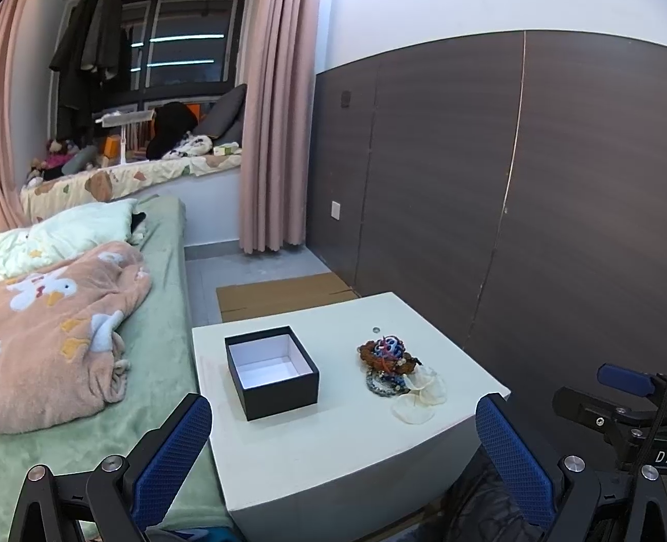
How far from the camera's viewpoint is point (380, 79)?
119.3 cm

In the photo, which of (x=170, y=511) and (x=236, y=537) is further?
(x=236, y=537)

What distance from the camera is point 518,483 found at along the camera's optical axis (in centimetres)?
6.6

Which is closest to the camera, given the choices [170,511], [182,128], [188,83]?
[170,511]

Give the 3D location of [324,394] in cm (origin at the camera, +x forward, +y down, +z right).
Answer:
(42.5, 17.4, -1.3)

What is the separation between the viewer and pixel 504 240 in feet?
2.59

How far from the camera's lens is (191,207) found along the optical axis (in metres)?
1.77

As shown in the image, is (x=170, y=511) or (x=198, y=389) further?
(x=198, y=389)

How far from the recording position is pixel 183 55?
6.680 feet

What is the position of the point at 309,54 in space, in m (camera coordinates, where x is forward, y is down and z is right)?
(1.550, -1.284, -0.150)

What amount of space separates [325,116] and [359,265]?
2.978 feet

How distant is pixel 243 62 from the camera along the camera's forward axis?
214.9 cm

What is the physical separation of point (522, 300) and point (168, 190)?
183.1 centimetres

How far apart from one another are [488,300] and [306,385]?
68.9cm

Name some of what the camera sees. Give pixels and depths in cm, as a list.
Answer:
- open black box (271, 371): 45.9 cm
- white desk (339, 439): 35.2 cm

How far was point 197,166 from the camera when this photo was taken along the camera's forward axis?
168.2 cm

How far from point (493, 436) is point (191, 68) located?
3.02 meters

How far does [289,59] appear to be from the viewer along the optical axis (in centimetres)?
149.9
